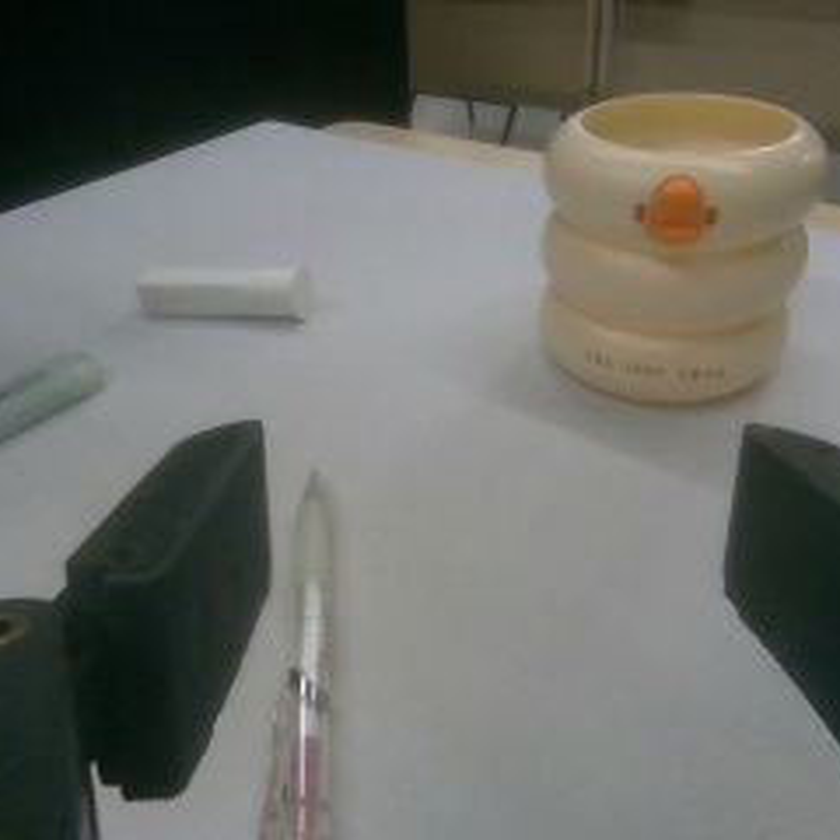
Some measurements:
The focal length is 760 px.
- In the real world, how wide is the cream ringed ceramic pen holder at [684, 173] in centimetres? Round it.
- 10 centimeters
